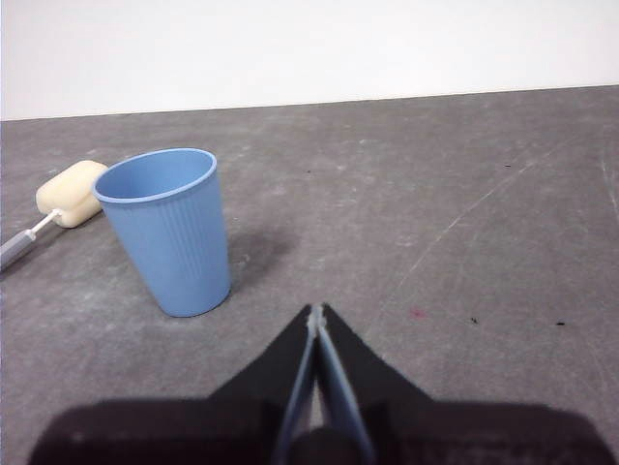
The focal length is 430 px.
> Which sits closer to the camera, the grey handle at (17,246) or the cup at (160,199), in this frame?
the cup
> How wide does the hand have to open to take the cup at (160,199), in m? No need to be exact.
around 0.07 m
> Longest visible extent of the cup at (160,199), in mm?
around 121 mm
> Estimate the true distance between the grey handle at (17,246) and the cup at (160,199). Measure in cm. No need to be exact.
around 25 cm
